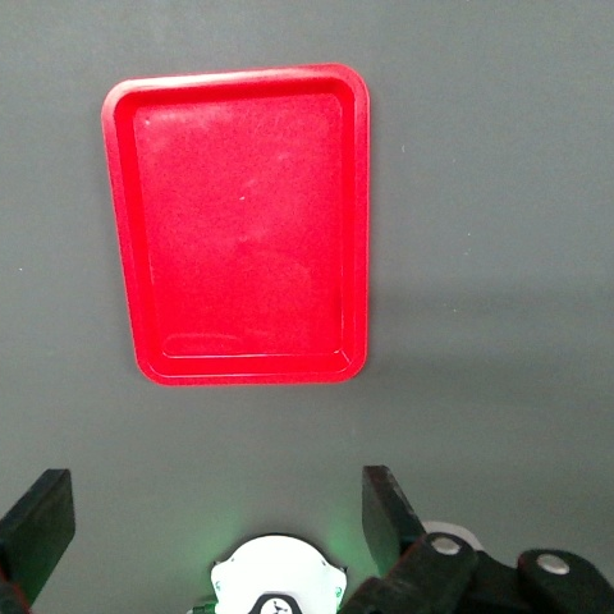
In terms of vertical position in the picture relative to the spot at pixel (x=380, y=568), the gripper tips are further up.
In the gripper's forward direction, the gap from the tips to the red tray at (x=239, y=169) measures 38.4 cm.
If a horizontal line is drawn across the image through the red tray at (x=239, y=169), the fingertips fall below it.
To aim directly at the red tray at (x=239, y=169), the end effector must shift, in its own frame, up.
